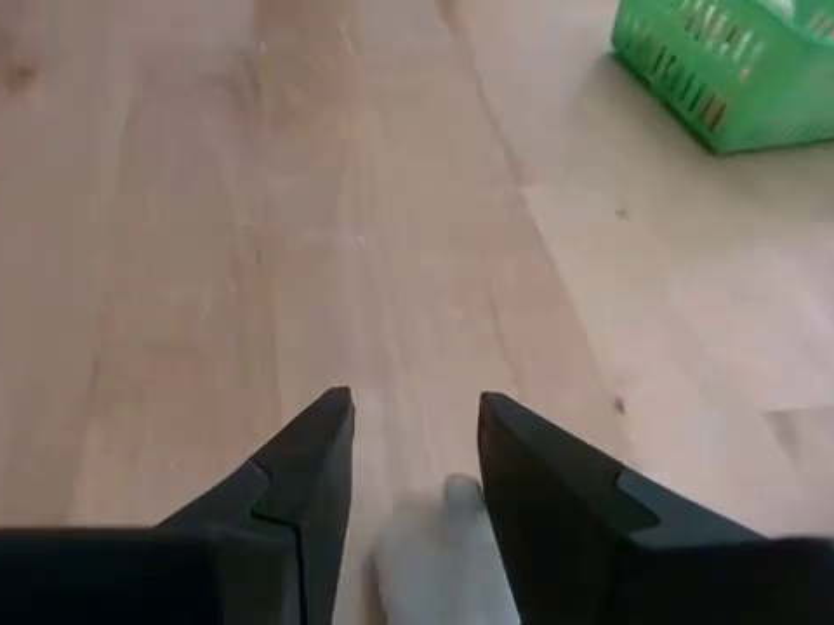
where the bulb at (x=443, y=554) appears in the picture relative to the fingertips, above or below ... below
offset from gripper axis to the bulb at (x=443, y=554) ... 7 mm right; 41 mm down
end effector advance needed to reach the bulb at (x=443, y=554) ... 5 mm
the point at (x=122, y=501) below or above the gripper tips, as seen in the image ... below
